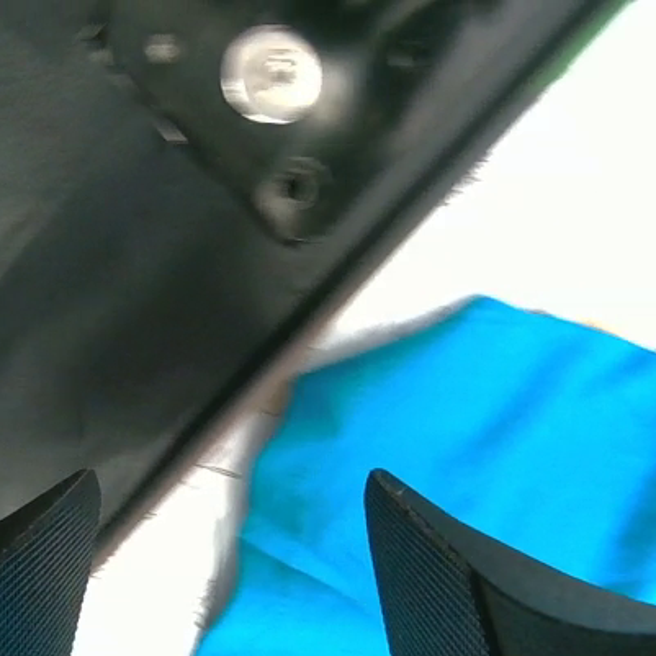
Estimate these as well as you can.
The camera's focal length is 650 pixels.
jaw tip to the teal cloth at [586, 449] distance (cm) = 11.6
